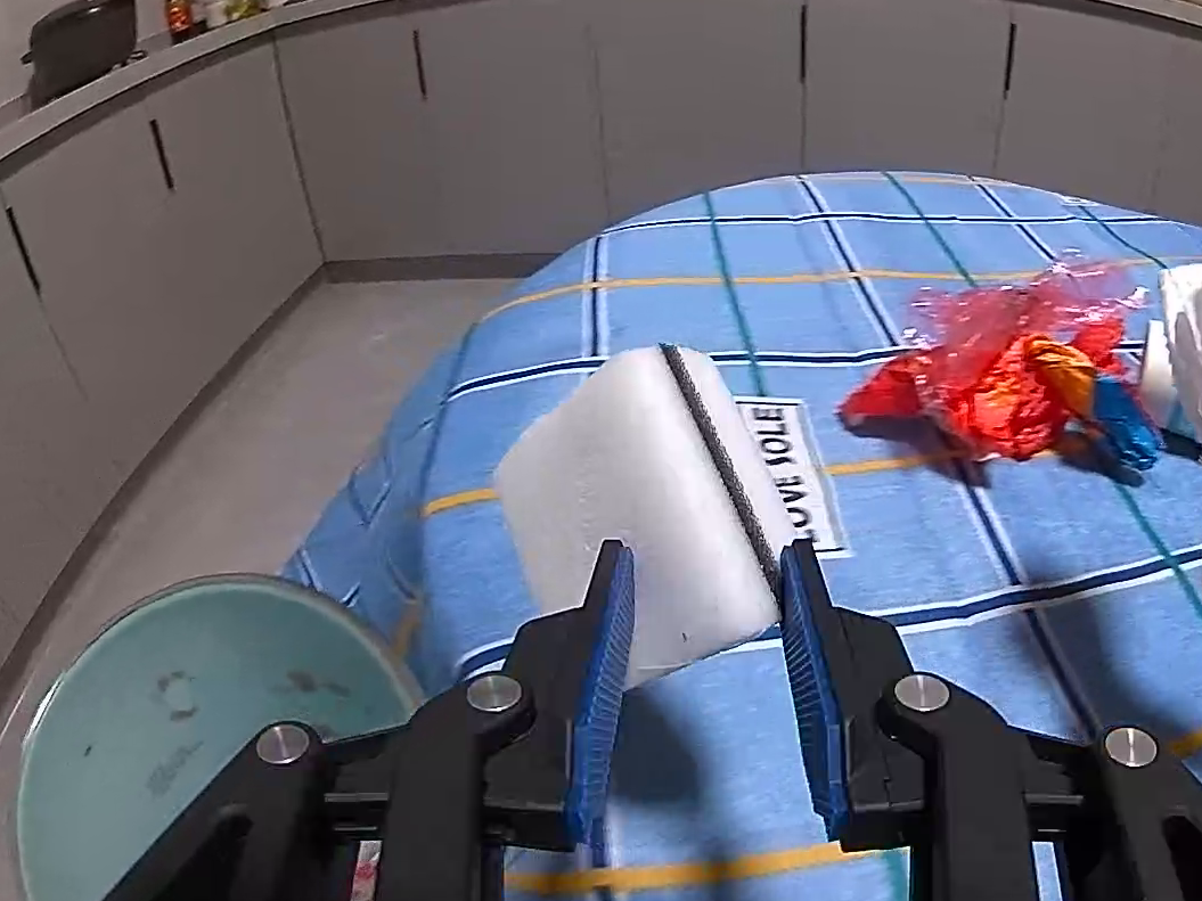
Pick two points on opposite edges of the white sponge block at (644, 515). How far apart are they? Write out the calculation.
True size: about 5.5 cm
Edge pixels: (588, 378), (702, 656)
Apparent size = sqrt((702 - 588)^2 + (656 - 378)^2) = 300 px
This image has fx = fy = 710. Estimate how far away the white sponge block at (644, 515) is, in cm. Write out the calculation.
Depth = focal length * true size / apparent size = 710 * 5.5 / 300 = 13.0 cm
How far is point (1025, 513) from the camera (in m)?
0.270
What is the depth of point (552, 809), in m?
0.063
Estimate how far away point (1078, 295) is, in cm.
29.3
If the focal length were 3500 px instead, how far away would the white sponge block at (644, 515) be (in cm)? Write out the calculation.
Depth = focal length * true size / apparent size = 3500 * 5.5 / 300 = 64.2 cm
